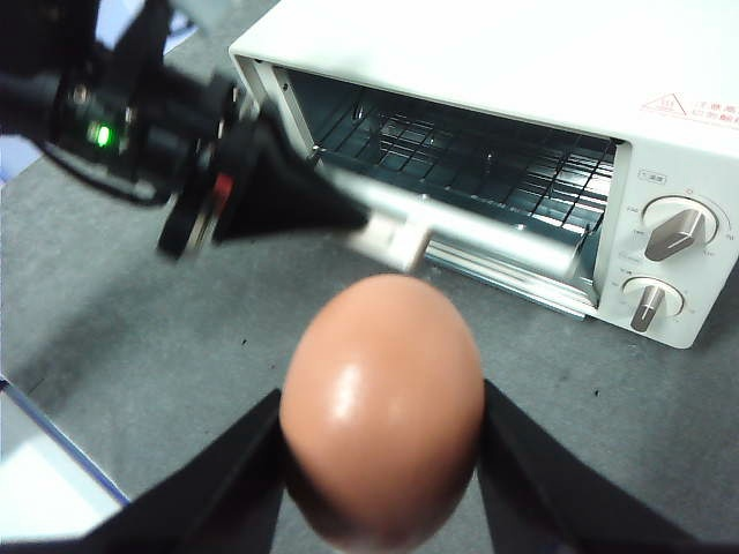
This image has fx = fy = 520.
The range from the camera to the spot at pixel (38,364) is 20.3 inches.
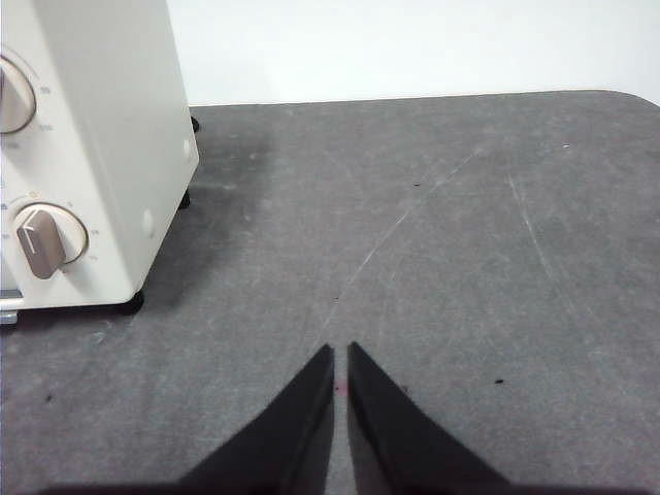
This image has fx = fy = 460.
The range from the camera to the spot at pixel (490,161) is 19.7 inches.
